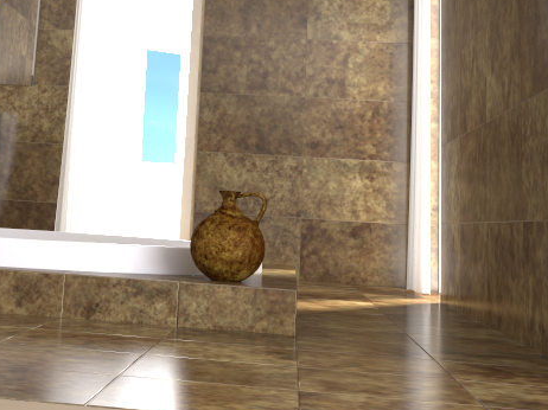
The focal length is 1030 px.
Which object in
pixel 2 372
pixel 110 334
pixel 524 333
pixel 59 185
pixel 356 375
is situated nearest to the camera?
pixel 2 372

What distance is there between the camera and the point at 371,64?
20.5ft

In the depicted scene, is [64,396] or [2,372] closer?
[64,396]

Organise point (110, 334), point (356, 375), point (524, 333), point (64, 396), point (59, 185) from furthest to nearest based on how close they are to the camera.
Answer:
point (59, 185) > point (524, 333) > point (110, 334) > point (356, 375) > point (64, 396)

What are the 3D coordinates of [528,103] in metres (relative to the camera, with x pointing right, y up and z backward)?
(0.76, 0.31, -3.17)

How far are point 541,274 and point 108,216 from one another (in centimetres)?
361

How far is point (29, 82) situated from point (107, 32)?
22.9 inches

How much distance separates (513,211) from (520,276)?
0.70ft

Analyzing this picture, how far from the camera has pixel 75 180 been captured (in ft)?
20.4

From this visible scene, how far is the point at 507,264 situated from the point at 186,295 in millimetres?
1099

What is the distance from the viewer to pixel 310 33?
6254mm

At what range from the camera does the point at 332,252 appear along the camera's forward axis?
20.4 feet

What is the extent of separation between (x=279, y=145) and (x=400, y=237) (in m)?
0.87

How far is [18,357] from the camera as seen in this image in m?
2.16

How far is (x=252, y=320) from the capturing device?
9.93ft

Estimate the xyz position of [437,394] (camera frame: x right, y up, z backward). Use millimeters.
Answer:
(304, -347, -2116)

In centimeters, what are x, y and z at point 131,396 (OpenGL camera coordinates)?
(-24, -31, -180)

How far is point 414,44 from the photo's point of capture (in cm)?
574

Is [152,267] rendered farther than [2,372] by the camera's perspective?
Yes

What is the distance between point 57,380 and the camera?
190 cm

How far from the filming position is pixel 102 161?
6.23 m

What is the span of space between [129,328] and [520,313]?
121 centimetres
